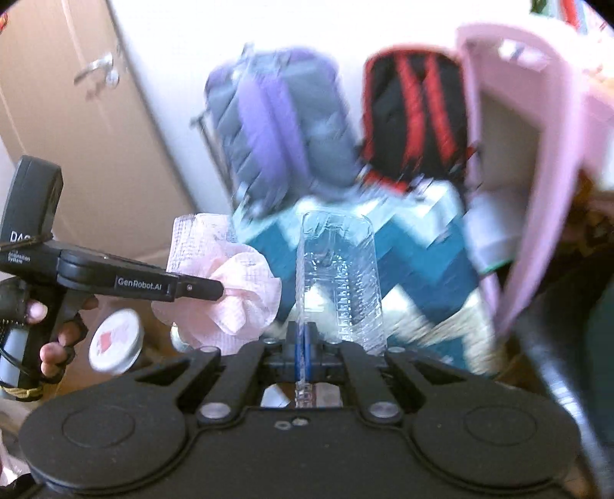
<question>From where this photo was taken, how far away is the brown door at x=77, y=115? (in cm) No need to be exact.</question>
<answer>68 cm</answer>
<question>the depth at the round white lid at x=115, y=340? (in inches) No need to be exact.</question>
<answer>34 in</answer>
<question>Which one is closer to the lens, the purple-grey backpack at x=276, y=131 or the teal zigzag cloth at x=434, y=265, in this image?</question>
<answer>the teal zigzag cloth</answer>
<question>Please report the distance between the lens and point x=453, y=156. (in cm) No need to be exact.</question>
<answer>60 cm</answer>
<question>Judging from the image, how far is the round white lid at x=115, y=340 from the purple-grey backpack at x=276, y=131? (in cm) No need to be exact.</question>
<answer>90 cm</answer>
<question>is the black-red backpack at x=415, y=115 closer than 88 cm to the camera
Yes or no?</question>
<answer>yes</answer>
